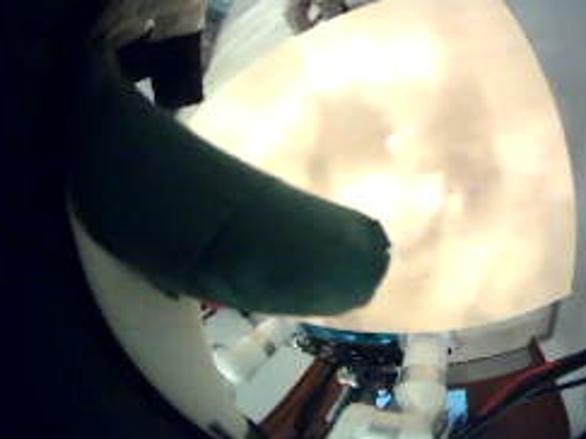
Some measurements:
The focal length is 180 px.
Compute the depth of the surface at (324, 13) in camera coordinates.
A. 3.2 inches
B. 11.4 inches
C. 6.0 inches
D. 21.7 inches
D
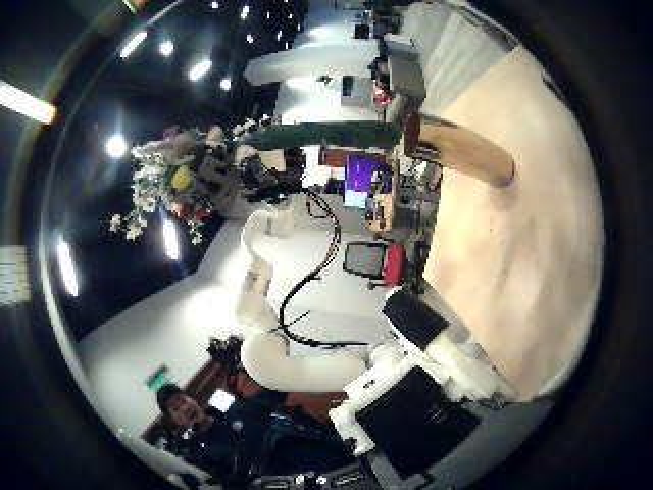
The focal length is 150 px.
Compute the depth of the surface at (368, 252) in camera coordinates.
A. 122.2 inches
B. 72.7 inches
B
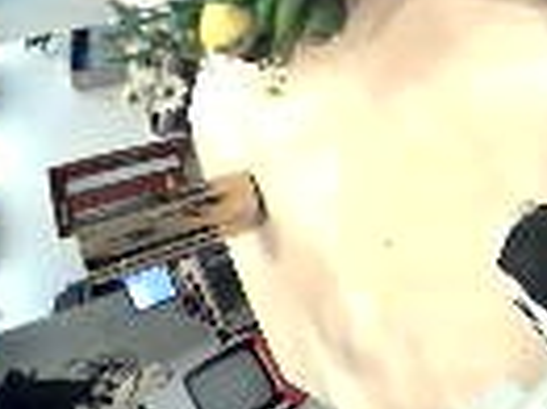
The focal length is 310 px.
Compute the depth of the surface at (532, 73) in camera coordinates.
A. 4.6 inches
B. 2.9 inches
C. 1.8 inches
A
